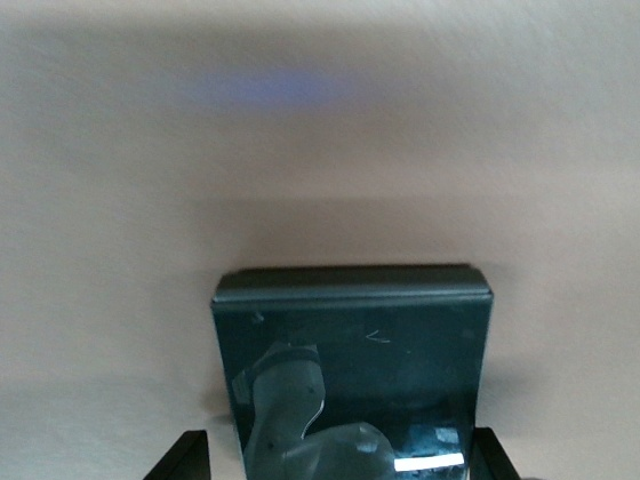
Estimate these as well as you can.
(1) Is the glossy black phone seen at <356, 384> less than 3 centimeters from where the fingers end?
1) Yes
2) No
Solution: 2)
